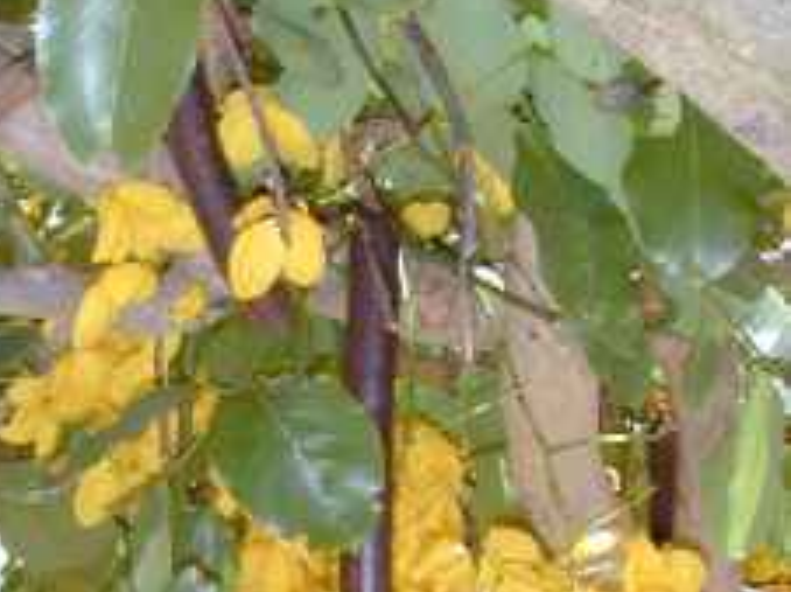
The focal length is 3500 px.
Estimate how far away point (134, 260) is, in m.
1.59
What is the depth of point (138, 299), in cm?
160.1
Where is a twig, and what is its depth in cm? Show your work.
Position in the image: (463, 173)
Opposite edges: (414, 15), (474, 359)
Apparent size = √((474 - 414)² + (359 - 15)²) = 349 px
True size ≈ 14.4 cm
Depth = focal length × true size / apparent size = 3500 × 14.4 / 349 = 144.4 cm
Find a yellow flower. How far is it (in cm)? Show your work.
Position in the image: (145, 225)
Opposite edges: (99, 222), (201, 232)
Apparent size = √((201 - 99)² + (232 - 222)²) = 102 px
True size ≈ 4.6 cm
Depth = focal length × true size / apparent size = 3500 × 4.6 / 102 = 157.8 cm
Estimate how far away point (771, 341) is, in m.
1.51
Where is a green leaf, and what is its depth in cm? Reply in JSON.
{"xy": [127, 1], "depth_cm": 112.5}
